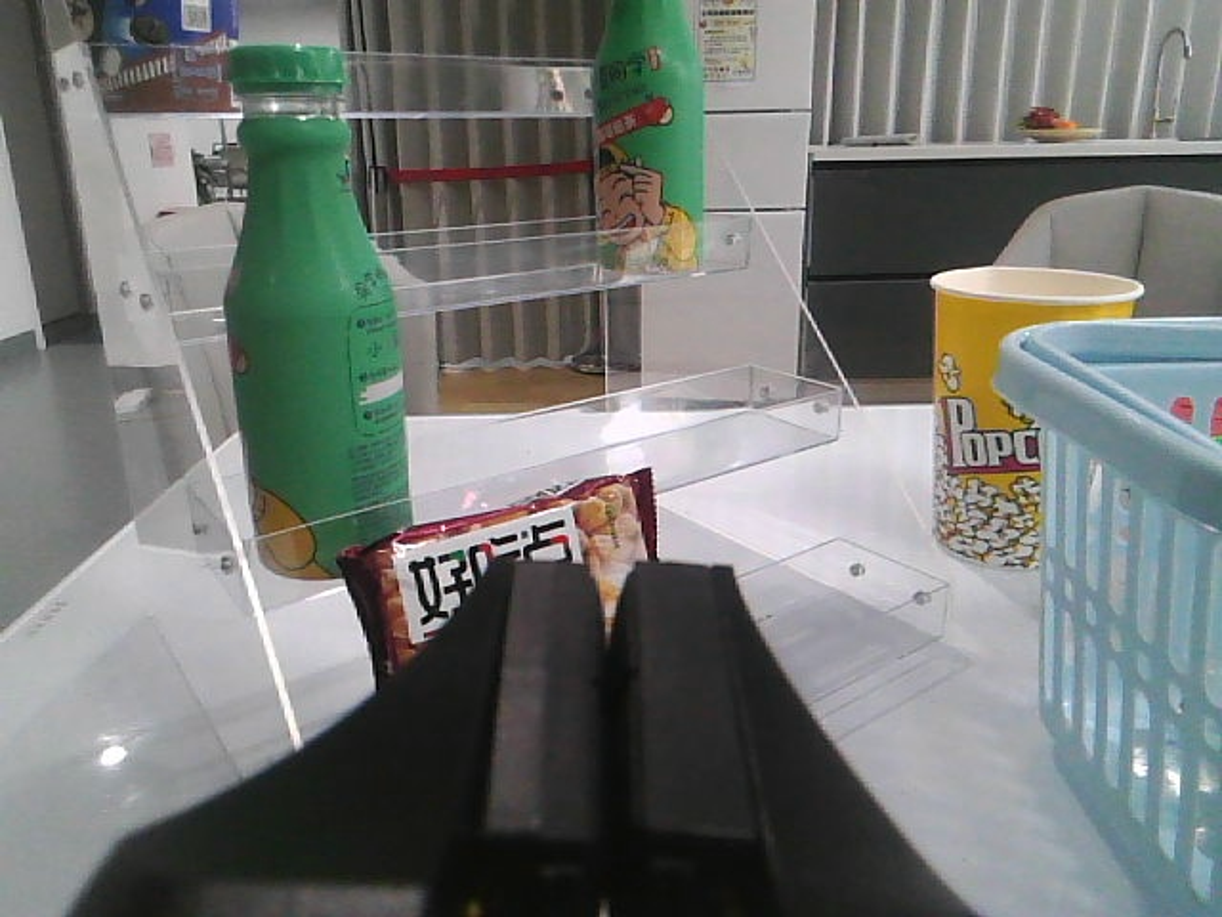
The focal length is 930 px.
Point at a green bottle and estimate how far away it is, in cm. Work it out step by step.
Pixel: (312, 323)
Endpoints: (225, 318), (393, 301)
Apparent span = √((393 − 225)² + (318 − 301)²) = 169 px
Real span ≈ 6.2 cm
Depth = focal length × real span / apparent span = 930 × 6.2 / 169 = 34.1 cm
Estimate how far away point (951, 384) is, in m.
0.590
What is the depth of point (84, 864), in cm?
37.1
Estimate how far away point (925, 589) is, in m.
0.576
